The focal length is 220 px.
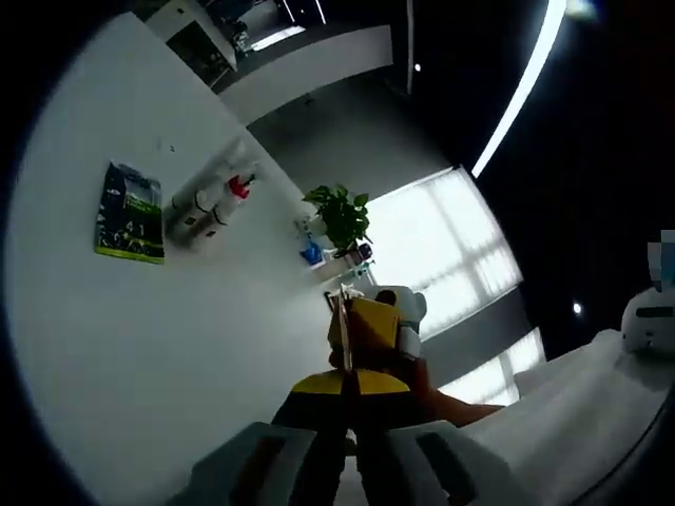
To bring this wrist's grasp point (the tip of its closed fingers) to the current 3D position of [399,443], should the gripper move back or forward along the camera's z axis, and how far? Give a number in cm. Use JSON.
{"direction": "back", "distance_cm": 7.4}

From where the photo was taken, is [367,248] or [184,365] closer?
[184,365]

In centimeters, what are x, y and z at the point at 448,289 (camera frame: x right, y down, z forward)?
(115.2, 25.3, 234.1)

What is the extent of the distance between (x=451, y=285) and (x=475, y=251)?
510mm

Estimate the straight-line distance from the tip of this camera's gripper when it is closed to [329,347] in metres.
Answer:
0.618

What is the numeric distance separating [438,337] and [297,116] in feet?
11.698

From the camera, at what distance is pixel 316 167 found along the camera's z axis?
8.652 feet

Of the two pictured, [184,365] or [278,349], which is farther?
[278,349]

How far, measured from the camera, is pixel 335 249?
102.4cm

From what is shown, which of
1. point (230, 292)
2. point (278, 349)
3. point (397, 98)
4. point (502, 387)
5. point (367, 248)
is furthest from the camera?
point (397, 98)

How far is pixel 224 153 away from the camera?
0.747ft

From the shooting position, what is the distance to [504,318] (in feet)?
7.159

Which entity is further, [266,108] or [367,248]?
[266,108]

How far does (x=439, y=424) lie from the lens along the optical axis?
0.056 metres

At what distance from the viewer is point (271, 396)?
318 millimetres

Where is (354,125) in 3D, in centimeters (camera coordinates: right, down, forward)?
(10.7, -193.9, 262.5)

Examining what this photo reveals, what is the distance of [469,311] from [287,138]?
3302 millimetres

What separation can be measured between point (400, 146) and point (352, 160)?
2.169 feet

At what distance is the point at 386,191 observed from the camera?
8.230 feet

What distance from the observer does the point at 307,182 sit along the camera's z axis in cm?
263.5

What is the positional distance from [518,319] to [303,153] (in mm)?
3553

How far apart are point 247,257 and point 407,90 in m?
3.234

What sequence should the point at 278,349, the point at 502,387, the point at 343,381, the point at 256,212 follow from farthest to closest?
the point at 502,387 > the point at 256,212 > the point at 278,349 > the point at 343,381

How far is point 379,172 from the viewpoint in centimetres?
253.6

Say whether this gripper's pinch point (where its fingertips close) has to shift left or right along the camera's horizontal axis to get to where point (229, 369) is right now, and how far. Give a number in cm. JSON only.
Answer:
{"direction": "left", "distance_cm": 16.8}

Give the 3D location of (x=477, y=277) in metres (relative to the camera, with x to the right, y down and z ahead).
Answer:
(1.529, 0.126, 2.305)

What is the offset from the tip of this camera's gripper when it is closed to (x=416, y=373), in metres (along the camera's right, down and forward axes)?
(0.072, 0.058, 0.076)
